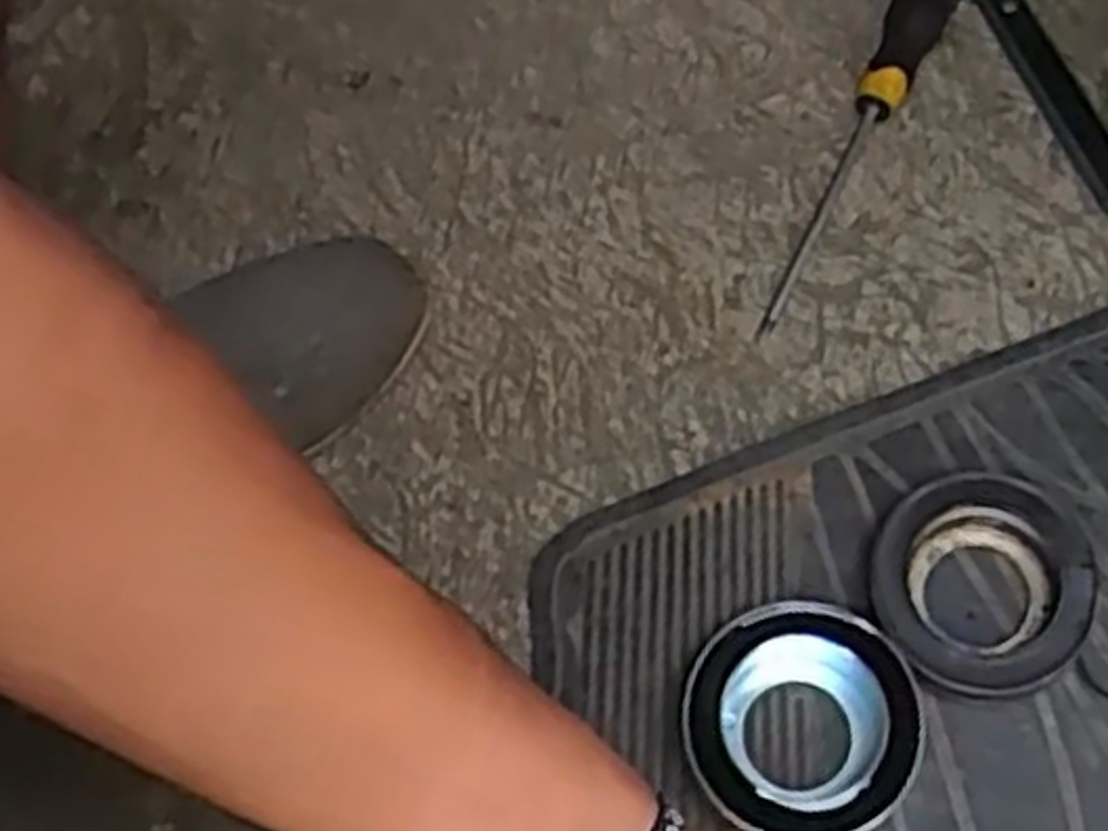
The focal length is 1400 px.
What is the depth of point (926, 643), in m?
0.575
